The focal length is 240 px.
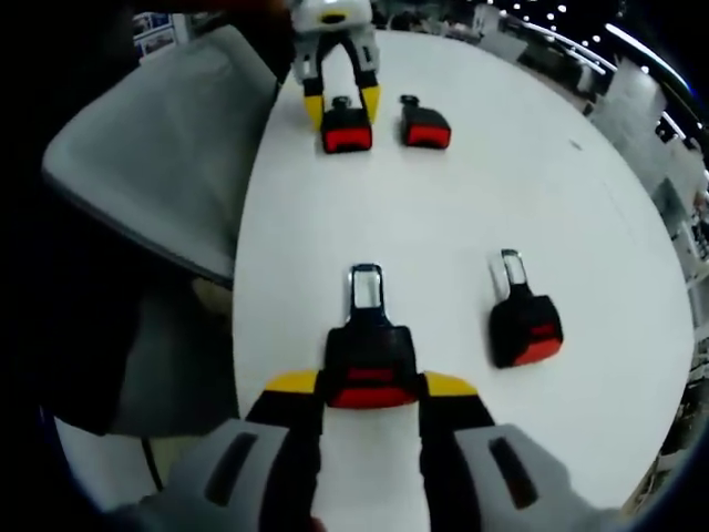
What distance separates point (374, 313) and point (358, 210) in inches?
3.46

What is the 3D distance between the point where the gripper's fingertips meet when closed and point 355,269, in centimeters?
7.1

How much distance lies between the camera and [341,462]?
10.7cm

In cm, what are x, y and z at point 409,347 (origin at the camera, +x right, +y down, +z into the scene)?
(2.7, 4.3, 12.5)

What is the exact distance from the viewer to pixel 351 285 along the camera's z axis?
15.1 centimetres

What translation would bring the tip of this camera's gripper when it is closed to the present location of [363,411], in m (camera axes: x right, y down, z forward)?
(-0.003, 0.023, -0.003)

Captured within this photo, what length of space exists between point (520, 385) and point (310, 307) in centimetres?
16.0

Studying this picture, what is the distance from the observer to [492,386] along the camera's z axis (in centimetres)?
12.6

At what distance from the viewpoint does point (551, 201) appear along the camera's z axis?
20.3cm

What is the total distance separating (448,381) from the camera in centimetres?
9.0

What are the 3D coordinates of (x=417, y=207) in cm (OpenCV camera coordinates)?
(4.7, -5.3, 18.8)

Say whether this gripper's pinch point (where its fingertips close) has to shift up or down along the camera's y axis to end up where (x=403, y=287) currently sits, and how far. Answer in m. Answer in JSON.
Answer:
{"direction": "up", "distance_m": 0.051}

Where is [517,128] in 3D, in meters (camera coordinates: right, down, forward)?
(0.271, -0.249, 0.281)

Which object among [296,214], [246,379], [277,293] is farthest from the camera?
[296,214]

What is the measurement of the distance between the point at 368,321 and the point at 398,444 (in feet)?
0.268

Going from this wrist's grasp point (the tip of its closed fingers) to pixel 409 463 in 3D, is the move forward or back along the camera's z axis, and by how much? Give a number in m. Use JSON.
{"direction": "back", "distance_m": 0.019}

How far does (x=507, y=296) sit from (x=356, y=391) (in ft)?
0.429

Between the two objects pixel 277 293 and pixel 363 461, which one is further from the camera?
pixel 277 293

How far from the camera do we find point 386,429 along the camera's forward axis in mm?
118

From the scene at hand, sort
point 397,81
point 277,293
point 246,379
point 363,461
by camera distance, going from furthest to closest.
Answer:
point 397,81, point 277,293, point 246,379, point 363,461

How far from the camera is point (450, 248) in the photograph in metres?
0.171

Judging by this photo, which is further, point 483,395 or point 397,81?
point 397,81

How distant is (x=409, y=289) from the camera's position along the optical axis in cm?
15.7

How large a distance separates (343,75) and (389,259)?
43.0 centimetres

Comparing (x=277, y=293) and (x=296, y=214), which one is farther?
(x=296, y=214)

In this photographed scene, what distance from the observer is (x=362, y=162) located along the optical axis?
21.4 cm

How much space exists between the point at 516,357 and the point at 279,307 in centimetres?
15.9
